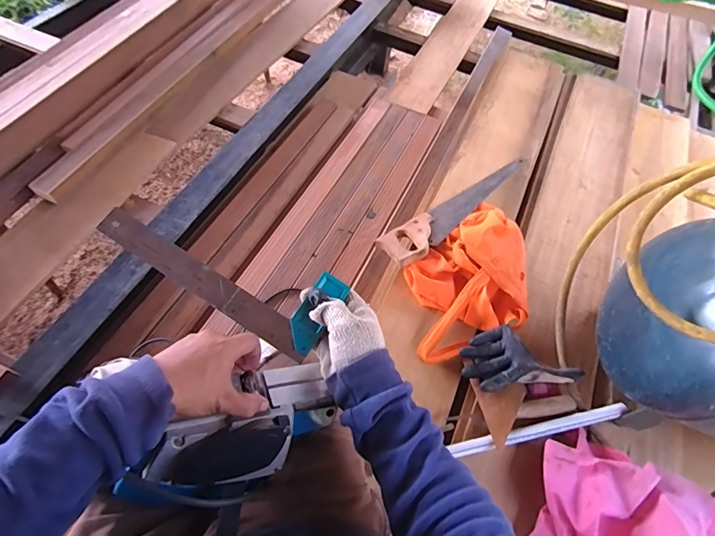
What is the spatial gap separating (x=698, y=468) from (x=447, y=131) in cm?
106.8

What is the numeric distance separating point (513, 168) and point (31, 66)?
1608 millimetres

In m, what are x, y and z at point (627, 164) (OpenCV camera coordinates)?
(0.713, -0.273, 1.069)

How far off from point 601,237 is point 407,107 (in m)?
0.965

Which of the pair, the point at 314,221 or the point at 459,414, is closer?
the point at 459,414

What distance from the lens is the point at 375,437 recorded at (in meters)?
0.428

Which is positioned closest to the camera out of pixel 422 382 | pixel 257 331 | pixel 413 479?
pixel 413 479

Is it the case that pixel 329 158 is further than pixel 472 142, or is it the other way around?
pixel 329 158

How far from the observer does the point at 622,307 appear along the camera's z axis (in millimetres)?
635

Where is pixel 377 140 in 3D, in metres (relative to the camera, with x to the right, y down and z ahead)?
(0.073, -0.460, 1.458)

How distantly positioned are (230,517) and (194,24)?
1.774 meters

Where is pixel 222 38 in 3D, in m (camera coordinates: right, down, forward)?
(-0.508, -0.859, 1.518)

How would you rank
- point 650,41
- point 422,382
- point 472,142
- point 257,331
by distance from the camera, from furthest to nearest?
1. point 650,41
2. point 472,142
3. point 422,382
4. point 257,331

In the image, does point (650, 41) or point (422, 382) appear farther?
point (650, 41)

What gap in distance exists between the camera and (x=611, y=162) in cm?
106.1

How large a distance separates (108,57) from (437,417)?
57.63 inches

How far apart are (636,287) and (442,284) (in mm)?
320

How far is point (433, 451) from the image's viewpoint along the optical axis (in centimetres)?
40.9

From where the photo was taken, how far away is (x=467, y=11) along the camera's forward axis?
210.4cm

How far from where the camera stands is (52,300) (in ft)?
6.674

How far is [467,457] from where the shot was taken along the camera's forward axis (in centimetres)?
64.9

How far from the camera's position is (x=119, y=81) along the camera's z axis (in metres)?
1.393

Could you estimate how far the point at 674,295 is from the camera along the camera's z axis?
1.846 feet
